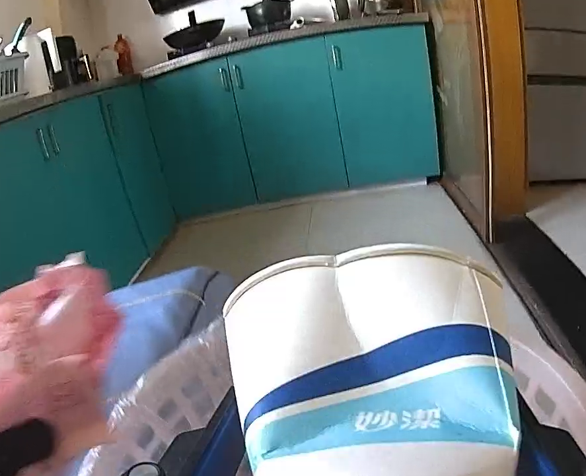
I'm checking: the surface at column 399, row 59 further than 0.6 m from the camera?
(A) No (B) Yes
(B) Yes
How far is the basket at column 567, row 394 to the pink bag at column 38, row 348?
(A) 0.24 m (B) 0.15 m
(A) 0.24 m
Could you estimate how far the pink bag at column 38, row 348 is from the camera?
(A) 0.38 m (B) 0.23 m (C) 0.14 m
(C) 0.14 m
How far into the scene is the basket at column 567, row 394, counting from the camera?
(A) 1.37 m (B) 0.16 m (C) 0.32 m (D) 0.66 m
(B) 0.16 m
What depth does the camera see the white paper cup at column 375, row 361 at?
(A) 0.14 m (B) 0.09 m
(B) 0.09 m
